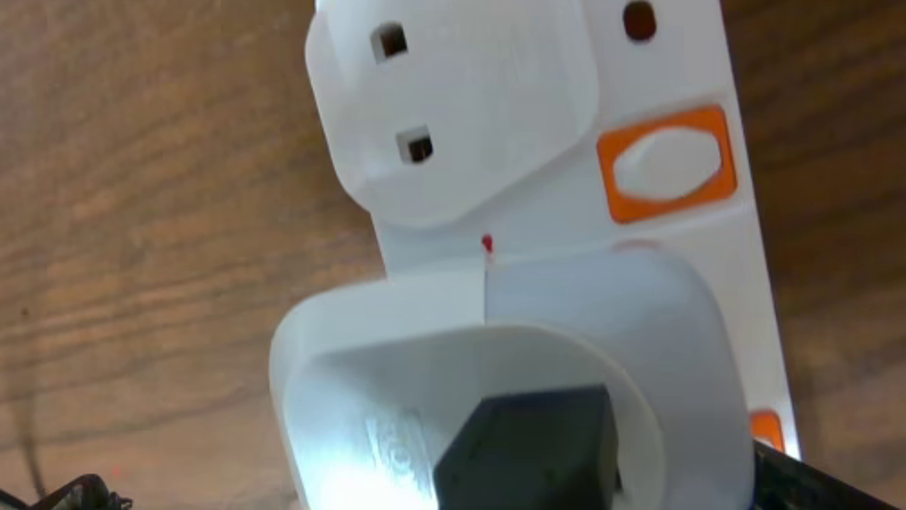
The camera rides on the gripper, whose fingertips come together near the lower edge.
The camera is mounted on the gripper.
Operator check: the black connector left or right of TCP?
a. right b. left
a. right

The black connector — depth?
2 in

